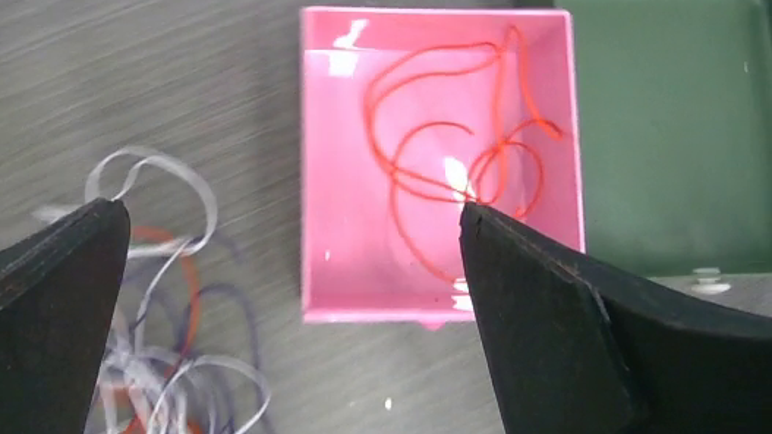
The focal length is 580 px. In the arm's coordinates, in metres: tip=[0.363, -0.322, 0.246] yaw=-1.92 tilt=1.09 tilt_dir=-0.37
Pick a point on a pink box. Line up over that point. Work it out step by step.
Pink box: at (365, 274)
Going straight down, the gripper lands at: (285, 249)
Error right in the image ≈ 0.051 m
Error up in the image ≈ -0.017 m
Image right, in the arm's axes = (cos(yaw), sin(yaw)) = (cos(-1.92), sin(-1.92)) = (-0.342, -0.940)
Image up, in the arm's axes = (-sin(yaw), cos(yaw)) = (0.940, -0.342)
Move = error right · image right + error up · image up = 0.051 · (-0.342, -0.940) + (-0.017) · (0.940, -0.342) = (-0.033, -0.042) m
Goal = tip + move = (0.363, -0.322) + (-0.033, -0.042) = (0.330, -0.364) m
Distance to move = √((-0.033)² + (-0.042)²) = 0.053 m
Lined up before moving (within 0.02 m)? 0.053 ≥ 0.02, so no
